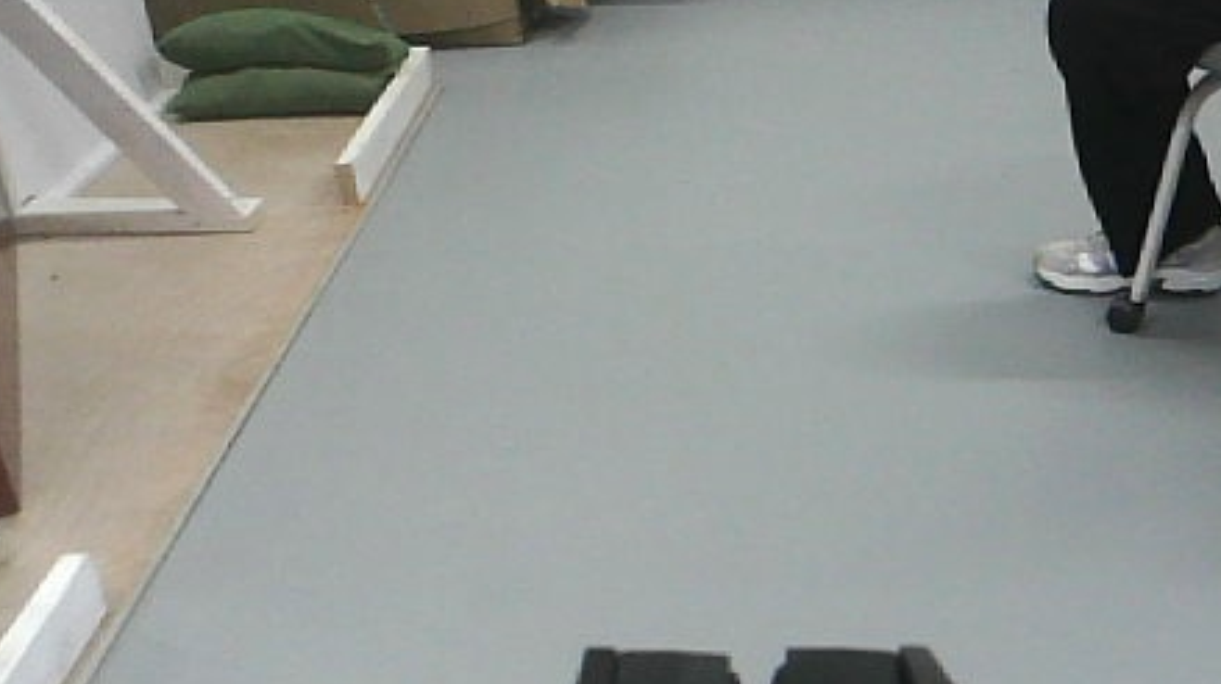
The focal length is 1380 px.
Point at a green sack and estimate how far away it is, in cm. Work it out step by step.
Location: (251, 37)
Edge pixels: (159, 40), (401, 40)
Size in pixels = 401 − 159 = 242 px
Physical size ≈ 47.5 cm
Depth = focal length × physical size ÷ size in pixels = 1380 × 47.5 ÷ 242 = 270.9 cm
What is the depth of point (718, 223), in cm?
240.3
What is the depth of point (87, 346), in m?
2.038
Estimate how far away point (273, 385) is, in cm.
196.1
